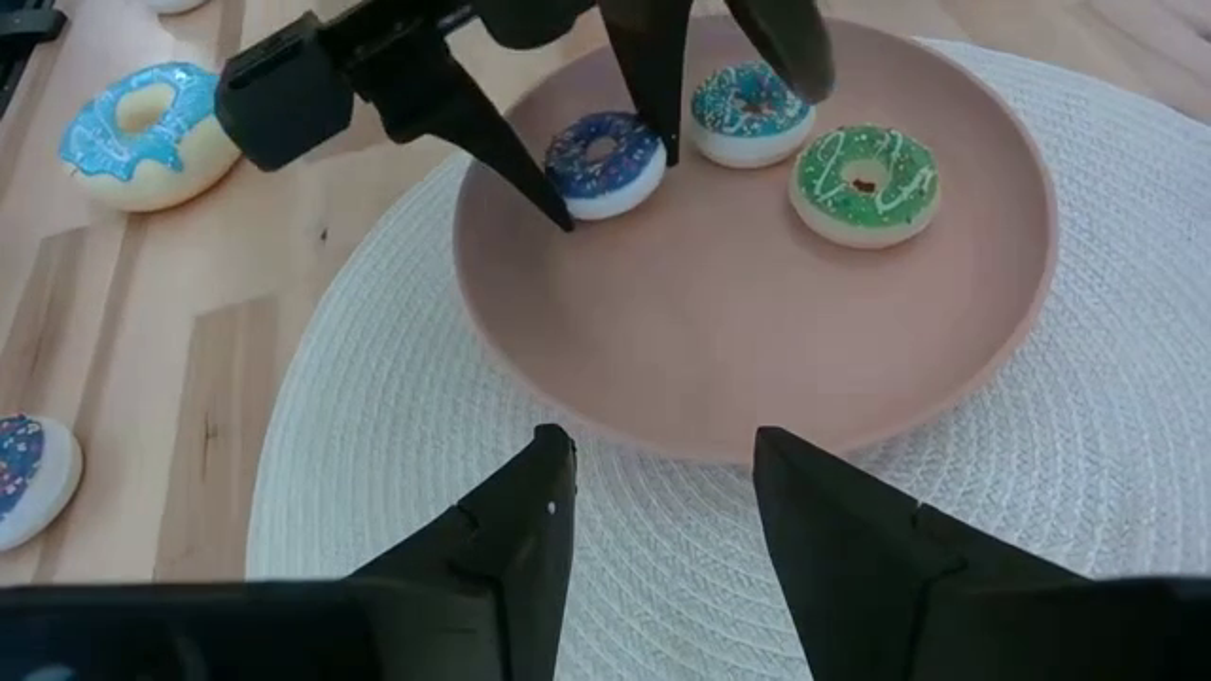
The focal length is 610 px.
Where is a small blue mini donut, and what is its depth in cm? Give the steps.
Pixel: (608, 180)
Edges: (561, 191), (653, 134)
Size in pixels = sqrt((653 - 561)^2 + (191 - 134)^2) = 108 px
Physical size: about 3.9 cm
Depth = focal length * physical size / size in pixels = 610 * 3.9 / 108 = 22.0 cm
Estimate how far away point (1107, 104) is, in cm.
23.3
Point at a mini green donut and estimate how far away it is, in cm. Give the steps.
Pixel: (863, 178)
Edges: (789, 186), (939, 186)
Size in pixels = 939 - 789 = 150 px
Physical size: about 4.8 cm
Depth = focal length * physical size / size in pixels = 610 * 4.8 / 150 = 19.5 cm
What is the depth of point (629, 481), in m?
0.190
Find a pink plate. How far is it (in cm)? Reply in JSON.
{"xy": [691, 322], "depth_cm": 20.8}
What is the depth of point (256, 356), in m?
0.236
